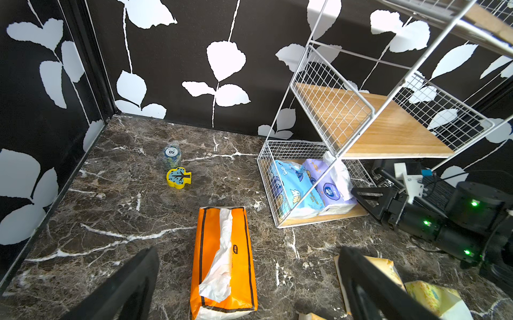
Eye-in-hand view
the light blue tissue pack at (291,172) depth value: 45.1 cm
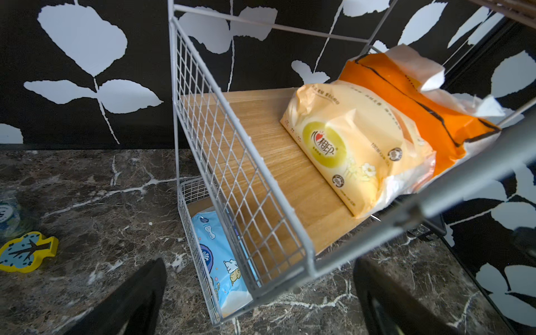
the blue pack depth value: 27.2 cm
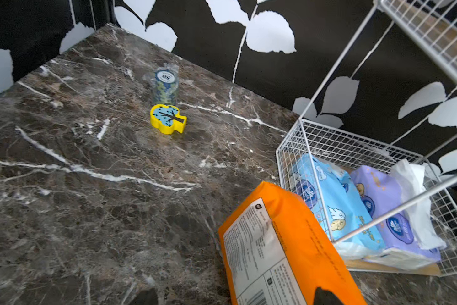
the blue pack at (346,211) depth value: 29.2 cm
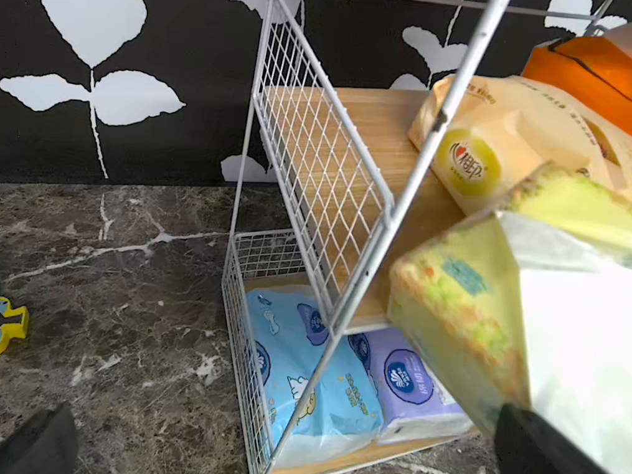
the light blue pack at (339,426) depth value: 33.5 cm
